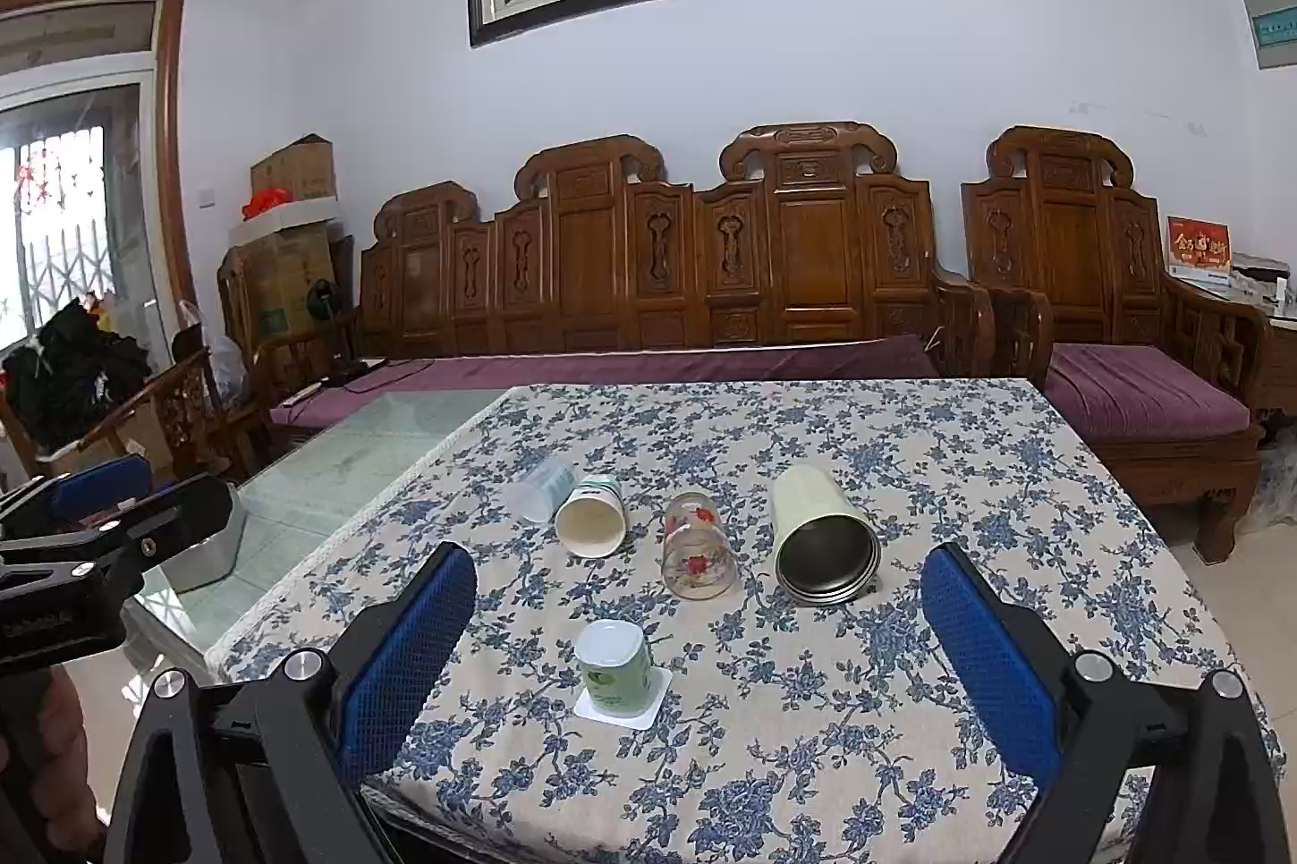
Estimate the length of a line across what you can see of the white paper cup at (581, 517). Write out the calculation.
True span ≈ 7.3 cm
Opposite edges: (555, 517), (627, 517)
Span in pixels = 627 - 555 = 72 px
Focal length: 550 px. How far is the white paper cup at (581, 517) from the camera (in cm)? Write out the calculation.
Distance = focal length * true span / span in pixels = 550 * 7.3 / 72 = 55.8 cm
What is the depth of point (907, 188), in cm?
144.1
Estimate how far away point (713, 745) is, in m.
0.325
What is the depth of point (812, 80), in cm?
143.1
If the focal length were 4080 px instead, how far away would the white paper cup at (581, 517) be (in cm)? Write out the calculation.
Distance = focal length * true span / span in pixels = 4080 * 7.3 / 72 = 413.7 cm
